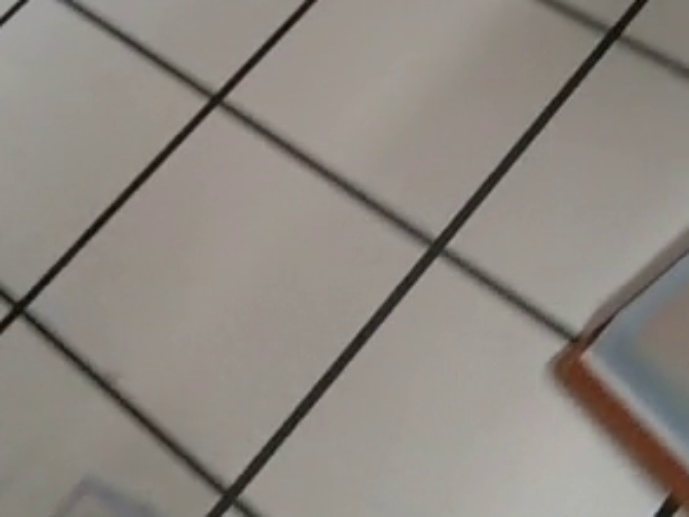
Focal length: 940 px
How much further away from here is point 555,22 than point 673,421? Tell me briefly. About 7.0 centimeters.
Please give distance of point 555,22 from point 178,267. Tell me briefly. approx 15.6 centimeters
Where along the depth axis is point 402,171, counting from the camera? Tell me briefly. The camera is 31.1 centimeters from point 402,171.
